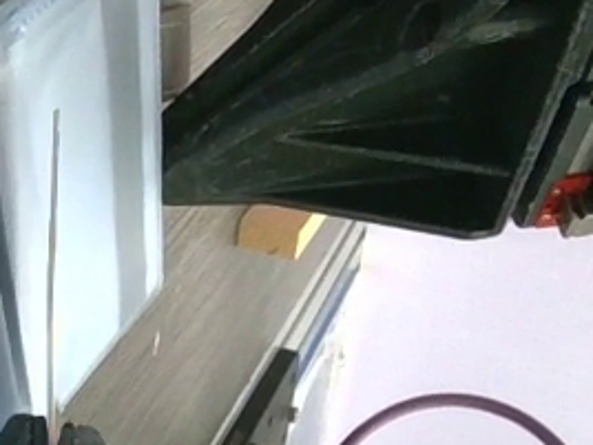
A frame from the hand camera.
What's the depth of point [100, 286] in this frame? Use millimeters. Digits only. 207
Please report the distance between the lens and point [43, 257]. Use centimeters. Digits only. 17.7
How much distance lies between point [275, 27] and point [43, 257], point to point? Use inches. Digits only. 2.8
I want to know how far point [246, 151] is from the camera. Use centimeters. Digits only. 22.0
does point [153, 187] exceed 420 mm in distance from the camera No
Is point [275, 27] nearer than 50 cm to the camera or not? Yes
